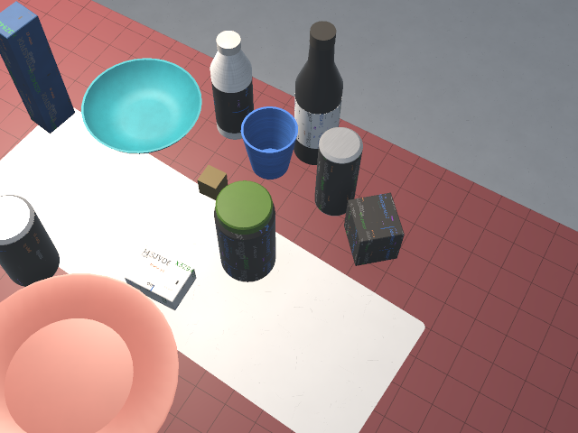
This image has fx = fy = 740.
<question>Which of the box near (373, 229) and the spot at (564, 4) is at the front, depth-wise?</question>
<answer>the box near (373, 229)</answer>
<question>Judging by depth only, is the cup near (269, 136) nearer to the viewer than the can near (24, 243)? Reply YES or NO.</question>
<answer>NO</answer>
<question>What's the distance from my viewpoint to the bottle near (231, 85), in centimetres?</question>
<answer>95.0 cm</answer>
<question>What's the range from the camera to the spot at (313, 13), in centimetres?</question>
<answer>203.7 cm</answer>
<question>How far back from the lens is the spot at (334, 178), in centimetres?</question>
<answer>90.9 cm</answer>
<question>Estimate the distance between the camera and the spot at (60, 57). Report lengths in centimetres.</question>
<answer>112.5 cm</answer>
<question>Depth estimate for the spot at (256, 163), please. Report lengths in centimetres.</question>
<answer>98.7 cm</answer>
